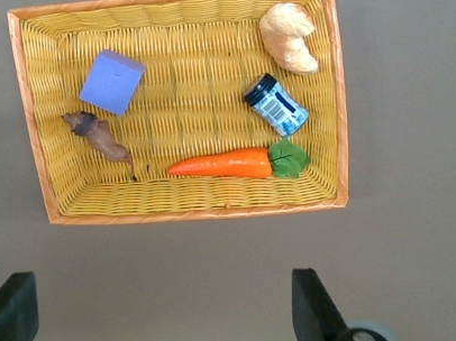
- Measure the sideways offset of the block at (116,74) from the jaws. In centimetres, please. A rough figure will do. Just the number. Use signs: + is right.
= -8
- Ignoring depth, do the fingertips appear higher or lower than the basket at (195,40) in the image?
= lower
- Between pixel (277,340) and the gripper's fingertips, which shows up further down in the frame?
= pixel (277,340)
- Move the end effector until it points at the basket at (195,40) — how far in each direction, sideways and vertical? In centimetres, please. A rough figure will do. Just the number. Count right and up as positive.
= +2, +11
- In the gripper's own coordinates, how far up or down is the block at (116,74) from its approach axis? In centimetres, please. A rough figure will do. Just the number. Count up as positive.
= +7
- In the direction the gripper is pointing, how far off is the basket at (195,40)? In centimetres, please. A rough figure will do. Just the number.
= 43
